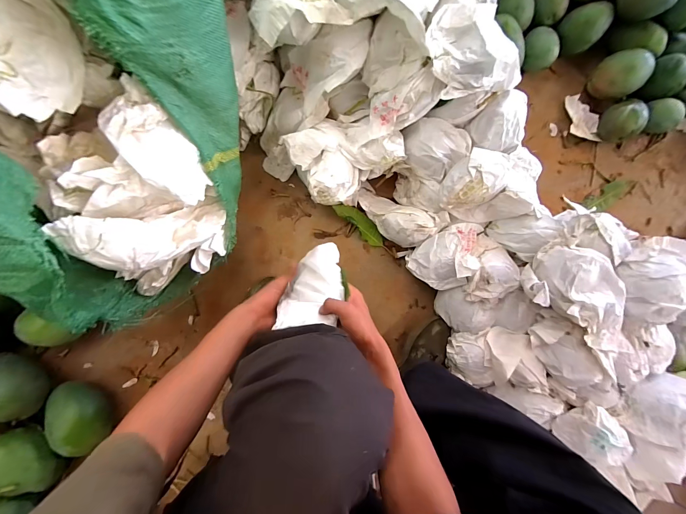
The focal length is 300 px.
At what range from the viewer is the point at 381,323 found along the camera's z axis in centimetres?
72.6

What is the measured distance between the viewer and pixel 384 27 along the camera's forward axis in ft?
1.805

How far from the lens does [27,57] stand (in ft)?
1.221

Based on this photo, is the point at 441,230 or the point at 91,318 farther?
the point at 441,230

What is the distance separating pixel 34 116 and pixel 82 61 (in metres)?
0.103

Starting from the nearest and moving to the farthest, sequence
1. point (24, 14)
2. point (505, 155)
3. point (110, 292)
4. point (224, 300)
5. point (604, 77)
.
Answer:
point (24, 14)
point (110, 292)
point (505, 155)
point (224, 300)
point (604, 77)

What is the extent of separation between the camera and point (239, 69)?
1.947 ft

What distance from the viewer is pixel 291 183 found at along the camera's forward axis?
709 millimetres

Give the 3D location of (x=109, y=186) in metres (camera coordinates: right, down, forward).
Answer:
(-0.342, -0.102, 0.435)

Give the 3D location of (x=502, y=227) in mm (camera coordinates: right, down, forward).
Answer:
(357, -67, 667)

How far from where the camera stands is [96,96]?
43.7 cm

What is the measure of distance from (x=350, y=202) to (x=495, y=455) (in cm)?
52.5

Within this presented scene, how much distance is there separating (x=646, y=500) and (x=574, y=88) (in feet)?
3.338

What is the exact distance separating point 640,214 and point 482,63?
710mm

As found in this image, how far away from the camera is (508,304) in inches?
26.71

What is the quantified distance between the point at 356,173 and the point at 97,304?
0.532m

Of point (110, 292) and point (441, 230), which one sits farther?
point (441, 230)

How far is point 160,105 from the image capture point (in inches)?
17.17

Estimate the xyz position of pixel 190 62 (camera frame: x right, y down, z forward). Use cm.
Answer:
(-22.4, -28.5, 43.6)

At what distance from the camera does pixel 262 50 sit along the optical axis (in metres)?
0.593

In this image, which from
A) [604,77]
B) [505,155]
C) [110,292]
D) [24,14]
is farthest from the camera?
[604,77]

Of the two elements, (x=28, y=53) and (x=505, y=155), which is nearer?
(x=28, y=53)

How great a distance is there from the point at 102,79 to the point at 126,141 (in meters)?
0.108
